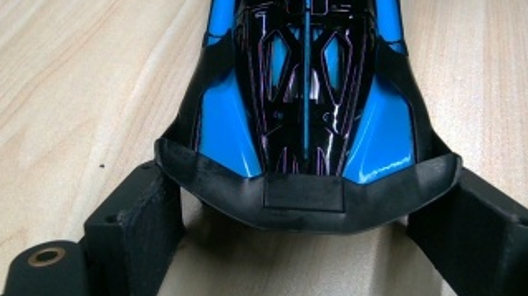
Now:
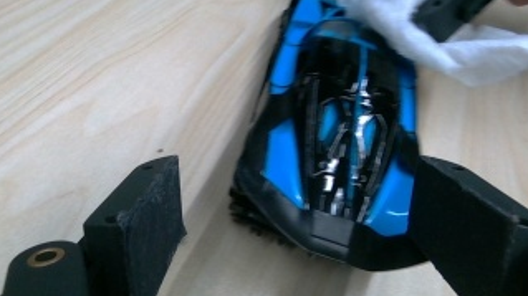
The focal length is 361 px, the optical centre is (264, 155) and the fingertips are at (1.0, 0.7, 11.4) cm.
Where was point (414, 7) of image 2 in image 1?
out of view
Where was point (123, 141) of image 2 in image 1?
[61, 165]
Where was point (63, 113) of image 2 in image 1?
out of view
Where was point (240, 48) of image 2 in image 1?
[185, 19]
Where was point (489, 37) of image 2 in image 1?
out of view
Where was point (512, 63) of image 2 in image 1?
out of view
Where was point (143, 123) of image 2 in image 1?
[81, 138]
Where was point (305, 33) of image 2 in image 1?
out of view
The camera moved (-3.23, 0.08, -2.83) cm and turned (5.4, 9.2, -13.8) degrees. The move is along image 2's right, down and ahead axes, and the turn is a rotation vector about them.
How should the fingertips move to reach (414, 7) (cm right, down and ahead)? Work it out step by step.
Match in image 1: out of view, so can't triangulate
Depth ≈ 14.2 cm
Right of the camera = (x - centre x) * depth / focal length = (414 - 264) * 14.2 / 361 = 5.9 cm
Down from the camera = (y - centre y) * depth / focal length = (7 - 155) * 14.2 / 361 = -5.8 cm
From the fingertips = (right, down, depth) - fingertips = (5.9, -5.8, 14.2) - (1.0, 0.7, 11.4) = (4.9, -6.5, 2.8) cm
Between the fingers? no
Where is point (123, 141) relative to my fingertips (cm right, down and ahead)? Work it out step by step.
Match in image 1: (61, 165)
Lens distortion: small
Corrected for the turn = (61, 165) rotated by (-5.4, -9.2, 13.8) degrees = (-24, 140)
Shift in x = -24 - 123 = -147 px
Pixels from centre = -24 - 264 = -288 px
Depth = (focal length * move right - pixels from centre * move ahead) / shift = (361 * (-3.23) - (-288) * (-2.83)) / (-147) = (-1166.03 - 815.04) / (-147) = -1981.07 / (-147) = 13.5 cm
Right of the camera = (x - centre x) * depth / focal length = (123 - 264) * 13.5 / 361 = -5.3 cm
Down from the camera = (y - centre y) * depth / focal length = (141 - 155) * 13.5 / 361 = -0.5 cm
From the fingertips = (right, down, depth) - fingertips = (-5.3, -0.5, 13.5) - (1.0, 0.7, 11.4) = (-6.3, -1.2, 2.1) cm
Between the fingers? no
